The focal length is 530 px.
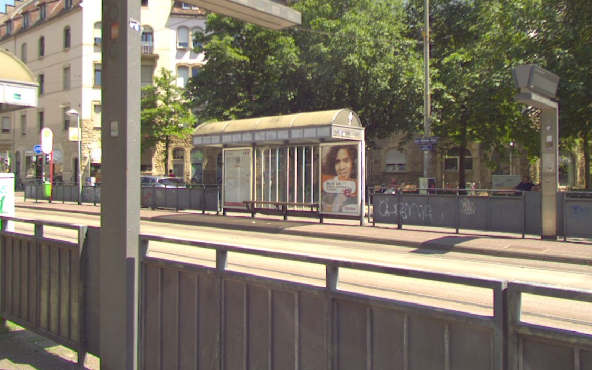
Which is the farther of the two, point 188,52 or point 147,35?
point 188,52

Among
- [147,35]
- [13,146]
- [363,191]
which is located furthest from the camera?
[13,146]

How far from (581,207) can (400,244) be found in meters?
3.50

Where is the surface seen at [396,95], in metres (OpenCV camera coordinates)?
(4.48, -3.90, 23.71)

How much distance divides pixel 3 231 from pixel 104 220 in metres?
12.8

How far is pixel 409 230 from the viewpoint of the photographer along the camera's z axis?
12.8 m

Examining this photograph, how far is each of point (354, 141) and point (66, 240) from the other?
7326 mm

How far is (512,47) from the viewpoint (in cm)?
1881

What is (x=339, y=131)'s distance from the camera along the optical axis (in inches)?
498

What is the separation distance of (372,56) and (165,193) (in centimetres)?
1113

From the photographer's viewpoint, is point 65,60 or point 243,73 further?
point 65,60

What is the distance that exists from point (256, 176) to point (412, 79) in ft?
33.0

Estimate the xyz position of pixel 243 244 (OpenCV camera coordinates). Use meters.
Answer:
(-1.14, 1.22, 11.26)

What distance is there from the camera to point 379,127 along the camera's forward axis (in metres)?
28.0

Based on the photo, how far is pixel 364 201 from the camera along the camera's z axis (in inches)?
531

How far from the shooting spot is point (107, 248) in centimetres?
1055

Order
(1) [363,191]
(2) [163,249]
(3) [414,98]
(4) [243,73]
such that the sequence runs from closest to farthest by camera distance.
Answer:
(2) [163,249] → (1) [363,191] → (3) [414,98] → (4) [243,73]

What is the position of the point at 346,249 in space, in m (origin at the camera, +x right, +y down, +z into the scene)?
(0.99, 1.24, 10.60)

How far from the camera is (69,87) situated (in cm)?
4412

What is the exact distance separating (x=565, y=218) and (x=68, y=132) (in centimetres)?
3967

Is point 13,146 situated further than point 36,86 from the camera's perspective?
Yes

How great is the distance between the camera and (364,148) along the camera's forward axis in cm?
1351

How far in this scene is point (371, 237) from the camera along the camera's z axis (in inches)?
444
